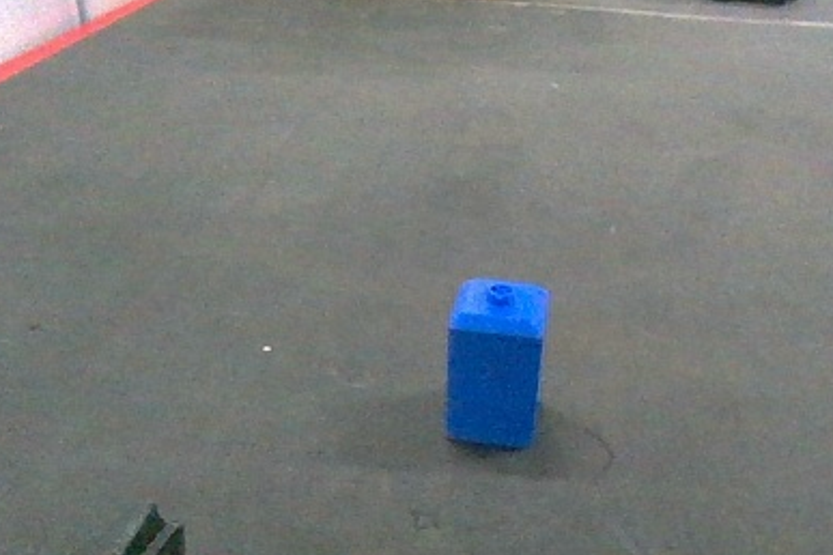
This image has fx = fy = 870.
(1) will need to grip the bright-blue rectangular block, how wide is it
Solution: About 4.4 centimetres.
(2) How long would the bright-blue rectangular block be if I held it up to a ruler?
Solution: About 8.5 centimetres.
